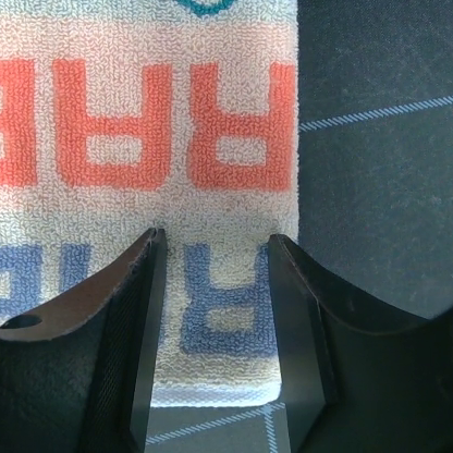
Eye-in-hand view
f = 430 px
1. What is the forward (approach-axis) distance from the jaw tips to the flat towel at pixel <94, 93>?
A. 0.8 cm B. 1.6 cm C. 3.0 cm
C
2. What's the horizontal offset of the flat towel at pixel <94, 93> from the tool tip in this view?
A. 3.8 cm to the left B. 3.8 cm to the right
A
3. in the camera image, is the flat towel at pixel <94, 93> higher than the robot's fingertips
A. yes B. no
A
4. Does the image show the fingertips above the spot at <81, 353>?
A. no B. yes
B
